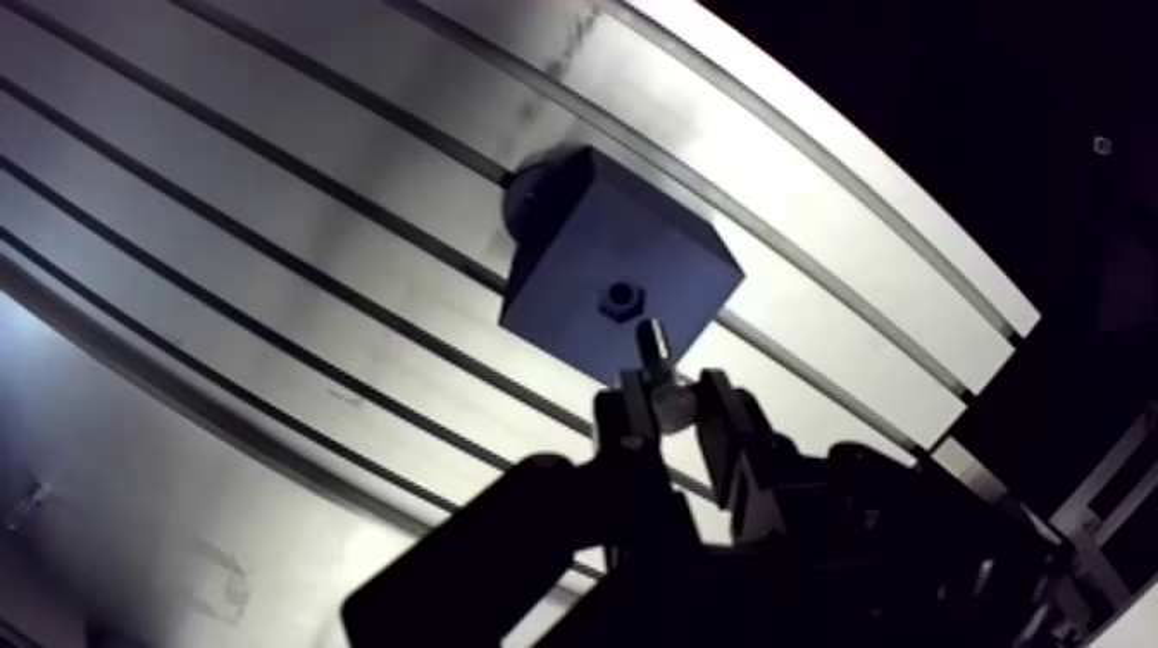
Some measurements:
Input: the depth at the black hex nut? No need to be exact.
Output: 0.28 m
